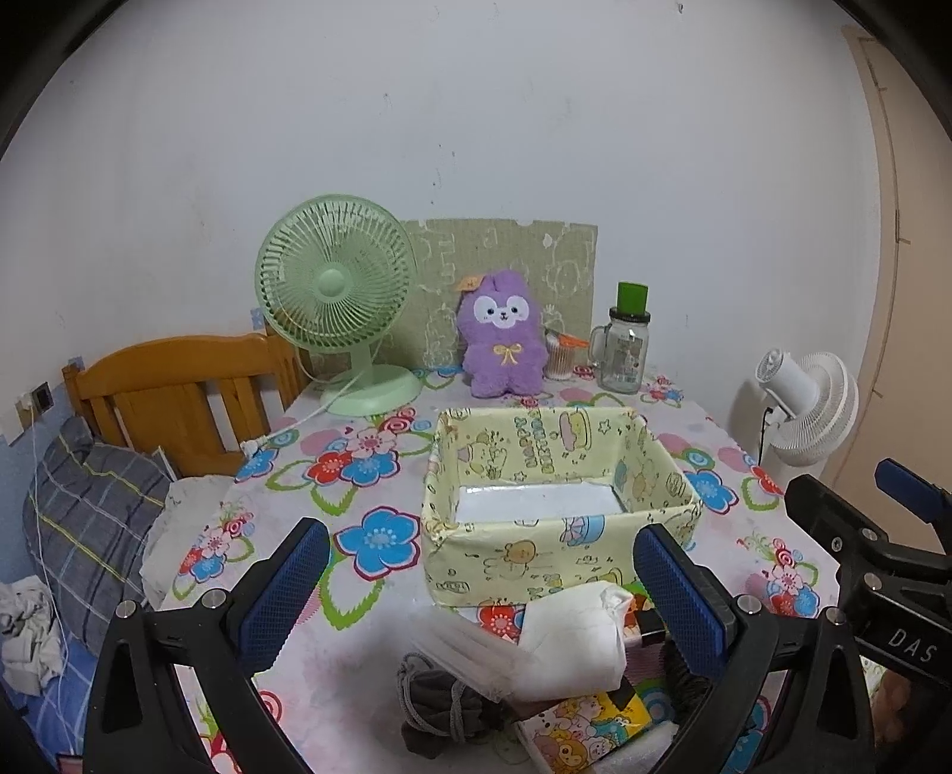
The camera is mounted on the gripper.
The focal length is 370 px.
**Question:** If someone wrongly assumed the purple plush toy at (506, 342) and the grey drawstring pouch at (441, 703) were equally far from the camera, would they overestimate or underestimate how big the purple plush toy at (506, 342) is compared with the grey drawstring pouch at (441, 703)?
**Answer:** Underestimate.

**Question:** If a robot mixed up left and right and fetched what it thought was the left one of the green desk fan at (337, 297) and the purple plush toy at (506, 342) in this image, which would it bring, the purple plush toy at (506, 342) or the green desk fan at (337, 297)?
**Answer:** The purple plush toy.

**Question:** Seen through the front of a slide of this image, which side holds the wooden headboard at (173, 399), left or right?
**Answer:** Left.

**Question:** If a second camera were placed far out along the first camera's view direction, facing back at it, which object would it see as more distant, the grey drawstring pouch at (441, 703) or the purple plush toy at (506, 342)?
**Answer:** The grey drawstring pouch.

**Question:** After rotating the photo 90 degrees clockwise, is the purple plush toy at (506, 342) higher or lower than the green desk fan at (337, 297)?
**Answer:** Lower.

